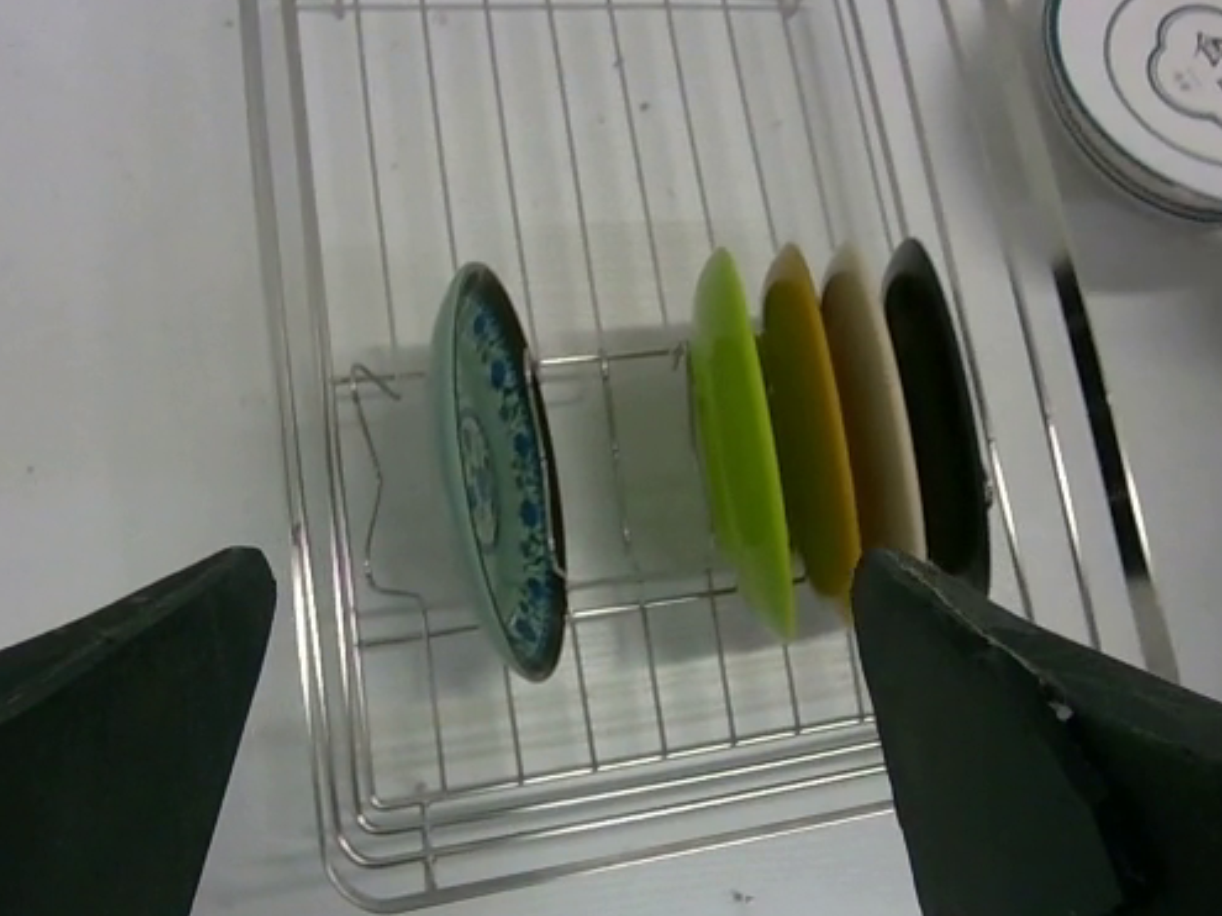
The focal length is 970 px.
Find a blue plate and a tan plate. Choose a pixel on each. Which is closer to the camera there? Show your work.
Blue plate: at (492, 425), depth ≈ 38.3 cm
Tan plate: at (852, 314), depth ≈ 32.9 cm
Compare the depths: 32.9 < 38.3
Answer: tan plate
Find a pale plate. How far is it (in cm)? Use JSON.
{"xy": [1210, 35], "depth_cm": 55.2}
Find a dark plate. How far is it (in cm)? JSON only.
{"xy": [951, 475], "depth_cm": 33.0}
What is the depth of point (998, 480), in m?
0.47
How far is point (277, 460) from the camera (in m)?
0.41
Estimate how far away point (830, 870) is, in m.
0.42
